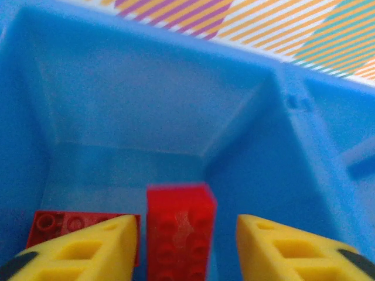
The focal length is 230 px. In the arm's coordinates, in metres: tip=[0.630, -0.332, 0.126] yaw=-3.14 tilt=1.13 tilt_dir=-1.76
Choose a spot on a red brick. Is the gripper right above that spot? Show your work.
Red brick: pixel (181, 225)
Spot straight below the gripper: (186, 228)
Offset right in the picture ≈ -0.005 m
Offset up in the picture ≈ -0.002 m
Picture right, in the arm's axes = (cos(yaw), sin(yaw)) = (cos(-3.14), sin(-3.14)) = (-1.000, -0.002)
Picture up, in the arm's axes = (-sin(yaw), cos(yaw)) = (0.002, -1.000)
Move = offset right × picture right + offset up × picture up = -0.005 × (-1.000, -0.002) + (-0.002) × (0.002, -1.000) = (0.005, 0.002) m
Goal = tip + move = (0.630, -0.332) + (0.005, 0.002) = (0.635, -0.330) m
Length of the move = √(0.005² + 0.002²) = 0.005 m
Lined up (within 0.02 m)? 0.005 < 0.02, so yes
